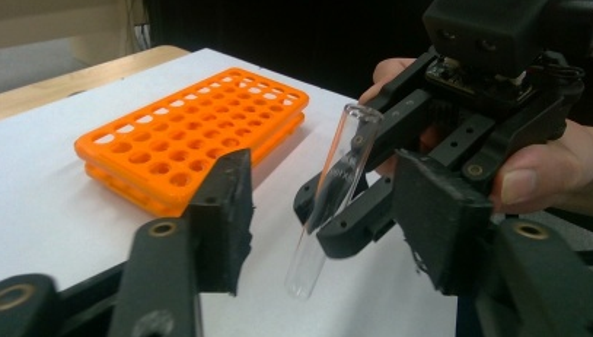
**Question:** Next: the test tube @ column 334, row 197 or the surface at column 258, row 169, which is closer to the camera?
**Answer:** the test tube @ column 334, row 197

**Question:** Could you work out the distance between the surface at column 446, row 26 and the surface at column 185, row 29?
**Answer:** 144.5 centimetres

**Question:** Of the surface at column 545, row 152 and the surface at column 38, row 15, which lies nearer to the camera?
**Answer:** the surface at column 545, row 152

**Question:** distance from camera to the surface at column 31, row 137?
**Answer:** 33.3 centimetres

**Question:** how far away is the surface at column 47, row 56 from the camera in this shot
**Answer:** 190.6 centimetres

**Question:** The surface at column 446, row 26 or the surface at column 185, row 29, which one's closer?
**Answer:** the surface at column 446, row 26

